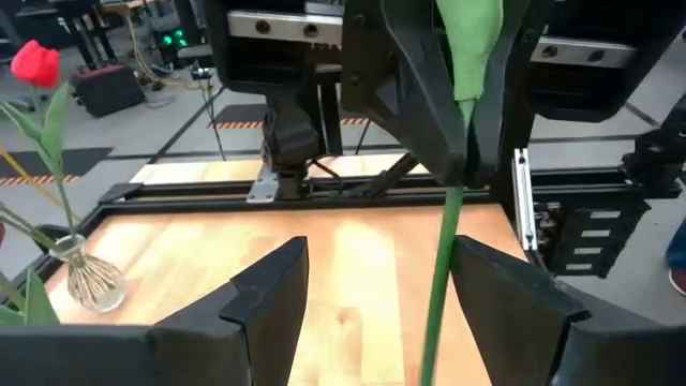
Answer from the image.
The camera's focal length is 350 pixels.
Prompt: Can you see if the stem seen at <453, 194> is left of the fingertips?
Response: No

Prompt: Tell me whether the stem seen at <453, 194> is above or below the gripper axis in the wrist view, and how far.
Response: Up 0.022 metres

